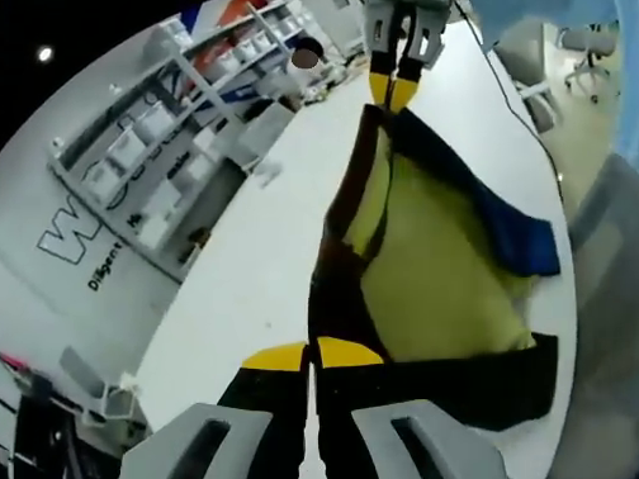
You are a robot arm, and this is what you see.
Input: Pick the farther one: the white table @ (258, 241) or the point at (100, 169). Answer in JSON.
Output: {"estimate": "point at (100, 169)"}
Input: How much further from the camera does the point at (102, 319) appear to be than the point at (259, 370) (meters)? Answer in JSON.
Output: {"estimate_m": 1.73}
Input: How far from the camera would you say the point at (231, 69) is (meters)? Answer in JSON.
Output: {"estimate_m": 2.40}
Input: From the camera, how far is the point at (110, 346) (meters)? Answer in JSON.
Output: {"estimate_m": 1.83}
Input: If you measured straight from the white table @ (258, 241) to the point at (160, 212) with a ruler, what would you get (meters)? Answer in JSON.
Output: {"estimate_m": 1.75}
